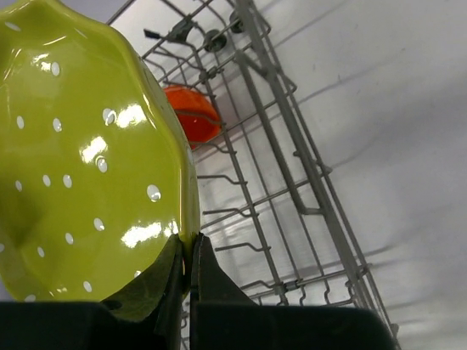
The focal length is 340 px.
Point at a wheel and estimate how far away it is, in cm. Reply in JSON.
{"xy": [213, 44], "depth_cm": 47.3}
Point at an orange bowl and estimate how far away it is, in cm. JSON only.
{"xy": [198, 116], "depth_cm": 43.8}
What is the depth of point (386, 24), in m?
0.370
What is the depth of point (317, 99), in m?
0.412
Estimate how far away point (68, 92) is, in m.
0.180
